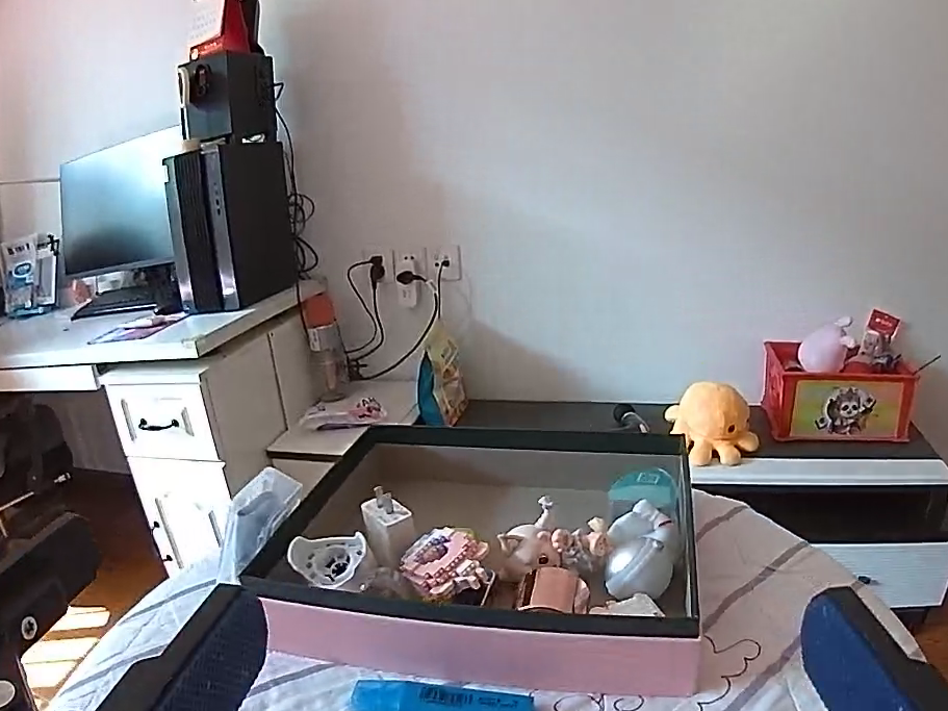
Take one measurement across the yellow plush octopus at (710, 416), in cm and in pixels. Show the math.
Real size ≈ 17.8 cm
Edges: (693, 384), (735, 463)
Size in the image = sqrt((735 - 693)^2 + (463 - 384)^2) = 89 px
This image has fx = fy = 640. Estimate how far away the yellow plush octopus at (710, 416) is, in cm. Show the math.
Distance from the camera = focal length * real size / size in the image = 640 * 17.8 / 89 = 128.0 cm
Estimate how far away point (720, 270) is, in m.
1.395
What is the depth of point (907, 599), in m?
1.195
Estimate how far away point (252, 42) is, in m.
1.211
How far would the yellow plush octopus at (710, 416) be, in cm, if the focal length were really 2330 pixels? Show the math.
Distance from the camera = focal length * real size / size in the image = 2330 * 17.8 / 89 = 466.0 cm
